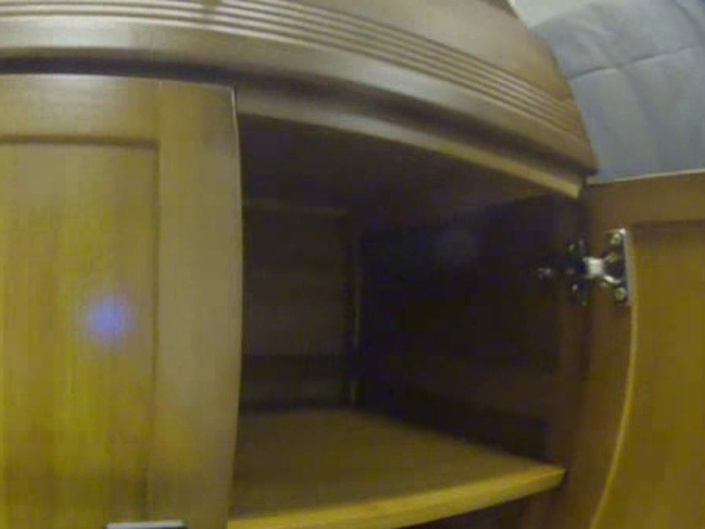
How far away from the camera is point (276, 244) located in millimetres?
641

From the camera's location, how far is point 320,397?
0.654 m

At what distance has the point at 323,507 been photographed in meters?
0.263

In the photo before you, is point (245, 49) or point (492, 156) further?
point (492, 156)

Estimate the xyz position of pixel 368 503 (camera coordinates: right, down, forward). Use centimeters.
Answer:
(2.2, 15.7, 27.6)

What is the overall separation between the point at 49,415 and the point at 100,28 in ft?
0.637

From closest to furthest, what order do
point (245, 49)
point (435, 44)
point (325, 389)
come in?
1. point (245, 49)
2. point (435, 44)
3. point (325, 389)

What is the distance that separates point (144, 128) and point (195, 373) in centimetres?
11.9

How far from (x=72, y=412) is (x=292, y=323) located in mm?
482

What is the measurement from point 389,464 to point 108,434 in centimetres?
25.7

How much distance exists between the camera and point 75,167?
0.569ft

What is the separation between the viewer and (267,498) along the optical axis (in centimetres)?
27.1

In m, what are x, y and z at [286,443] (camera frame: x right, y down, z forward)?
(-0.051, 0.177, 0.414)

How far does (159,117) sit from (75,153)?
0.041m

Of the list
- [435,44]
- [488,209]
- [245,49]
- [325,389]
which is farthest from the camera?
[325,389]

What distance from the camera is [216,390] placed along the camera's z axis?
0.194 meters

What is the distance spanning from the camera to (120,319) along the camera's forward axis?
17.6 cm

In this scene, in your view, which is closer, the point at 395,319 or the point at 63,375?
the point at 63,375

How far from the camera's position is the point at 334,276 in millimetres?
681

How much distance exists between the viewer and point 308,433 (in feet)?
1.523

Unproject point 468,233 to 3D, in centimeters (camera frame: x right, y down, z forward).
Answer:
(12.2, -3.8, 50.3)
